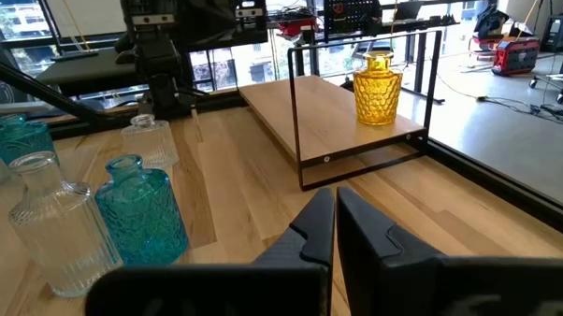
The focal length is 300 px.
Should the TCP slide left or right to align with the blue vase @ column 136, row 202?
Pretty sure it's left.
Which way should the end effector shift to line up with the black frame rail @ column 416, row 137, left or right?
Right, that's it.
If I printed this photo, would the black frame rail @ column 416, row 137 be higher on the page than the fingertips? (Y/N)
Y.
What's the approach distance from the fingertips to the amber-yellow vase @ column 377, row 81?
33.8 cm from the fingertips.
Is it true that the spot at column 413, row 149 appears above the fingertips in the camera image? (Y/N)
Y.
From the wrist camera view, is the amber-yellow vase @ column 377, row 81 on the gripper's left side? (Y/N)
N
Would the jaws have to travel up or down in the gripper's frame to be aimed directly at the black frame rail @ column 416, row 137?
It's down.
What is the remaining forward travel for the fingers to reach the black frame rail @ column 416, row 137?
That'd be 34.8 cm.
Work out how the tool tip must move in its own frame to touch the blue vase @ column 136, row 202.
It's 15.9 cm left, 8.1 cm down and 13.4 cm forward in the gripper's frame.
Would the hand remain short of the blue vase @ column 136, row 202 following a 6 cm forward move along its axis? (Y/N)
Y
